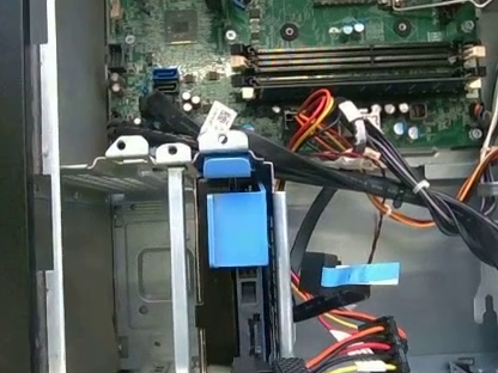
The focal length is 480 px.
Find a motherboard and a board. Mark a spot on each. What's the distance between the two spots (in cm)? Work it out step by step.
Motherboard: pixel (247, 7), depth ≈ 31.4 cm
Board: pixel (164, 28), depth ≈ 31.2 cm
Offset across the image ≈ 5.6 cm
Depth offset = 31.4 - 31.2 = 0.2 cm
Total distance = √(offset across the image² + depth offset²) = √(5.6² + 0.2²) = 5.6 cm
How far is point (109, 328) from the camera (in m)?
0.290
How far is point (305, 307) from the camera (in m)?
0.215
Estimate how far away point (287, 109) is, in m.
0.302
